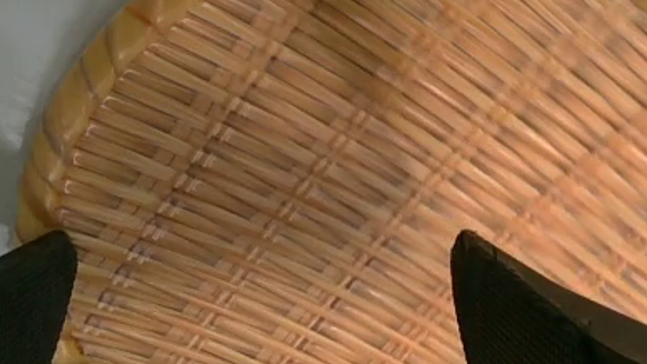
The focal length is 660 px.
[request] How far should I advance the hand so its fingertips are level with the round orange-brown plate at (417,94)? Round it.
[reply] About 3 cm
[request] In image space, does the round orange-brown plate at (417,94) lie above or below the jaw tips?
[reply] Above
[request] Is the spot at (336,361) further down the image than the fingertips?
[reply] Yes
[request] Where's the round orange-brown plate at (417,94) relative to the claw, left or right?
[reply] Right
